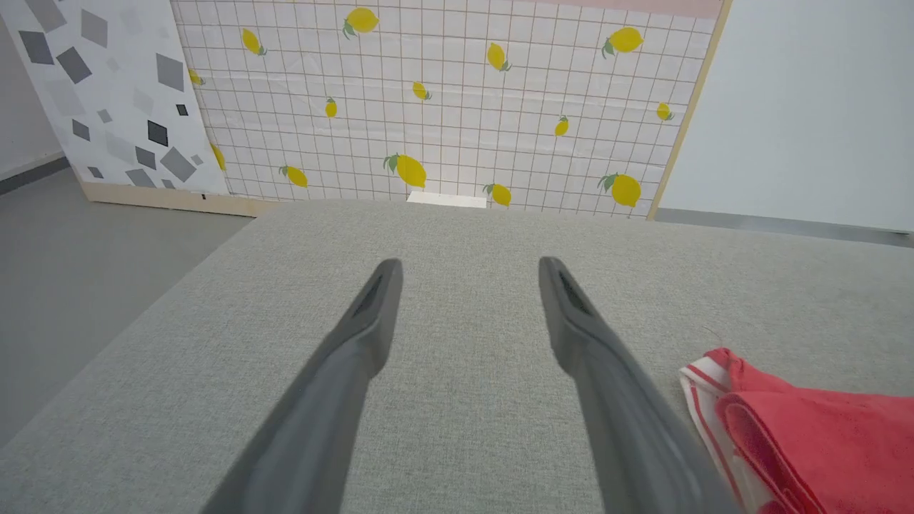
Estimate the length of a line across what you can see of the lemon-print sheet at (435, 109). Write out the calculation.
Physical size ≈ 126.9 cm
Edge pixels: (201, 109), (685, 109)
Size in pixels = 685 - 201 = 484 px
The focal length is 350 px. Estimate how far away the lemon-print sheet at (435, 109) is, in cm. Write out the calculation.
Distance = focal length × physical size / size in pixels = 350 × 126.9 / 484 = 91.8 cm
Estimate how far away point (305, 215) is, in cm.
45.8
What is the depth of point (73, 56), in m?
0.890
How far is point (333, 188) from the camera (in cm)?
104.1
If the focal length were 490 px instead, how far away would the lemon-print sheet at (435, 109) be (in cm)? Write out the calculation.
Distance = focal length × physical size / size in pixels = 490 × 126.9 / 484 = 128.5 cm
